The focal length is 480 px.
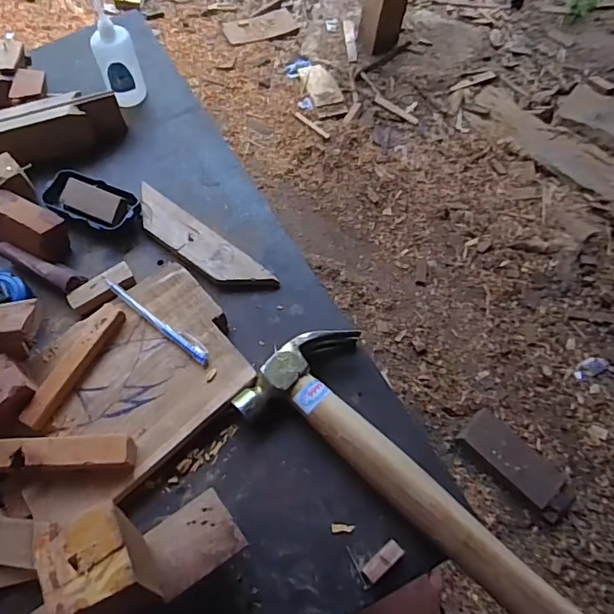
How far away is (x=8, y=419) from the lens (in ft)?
1.199

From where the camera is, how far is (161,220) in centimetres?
49.7

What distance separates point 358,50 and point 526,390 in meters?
1.295

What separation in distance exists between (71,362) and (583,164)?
1676 mm

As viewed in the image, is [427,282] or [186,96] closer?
[186,96]

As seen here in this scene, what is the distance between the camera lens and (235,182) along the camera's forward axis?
53.6cm

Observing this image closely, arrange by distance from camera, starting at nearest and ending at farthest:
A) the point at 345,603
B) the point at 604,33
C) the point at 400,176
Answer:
the point at 345,603 < the point at 400,176 < the point at 604,33

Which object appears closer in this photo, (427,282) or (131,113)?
(131,113)

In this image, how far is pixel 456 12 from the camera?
6.453ft

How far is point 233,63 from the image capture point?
173.8 cm

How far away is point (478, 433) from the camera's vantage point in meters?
1.162

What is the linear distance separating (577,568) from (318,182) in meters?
1.160

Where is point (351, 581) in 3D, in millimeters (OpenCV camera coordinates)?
(31, 207, 362)

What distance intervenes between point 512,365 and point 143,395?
1.098 m

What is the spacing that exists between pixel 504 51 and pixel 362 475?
195.3cm

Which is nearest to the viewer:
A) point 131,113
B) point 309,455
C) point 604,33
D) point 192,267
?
point 309,455

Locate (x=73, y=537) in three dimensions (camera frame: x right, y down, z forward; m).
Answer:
(-0.115, 0.114, 0.218)

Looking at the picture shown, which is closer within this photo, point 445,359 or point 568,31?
point 445,359

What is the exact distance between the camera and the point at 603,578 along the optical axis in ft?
3.507

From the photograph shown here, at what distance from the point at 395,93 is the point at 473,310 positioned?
84.2 centimetres

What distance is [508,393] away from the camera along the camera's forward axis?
1254 millimetres

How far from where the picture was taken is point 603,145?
1661 mm

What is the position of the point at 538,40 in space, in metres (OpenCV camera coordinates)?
(0.841, -0.988, 1.957)
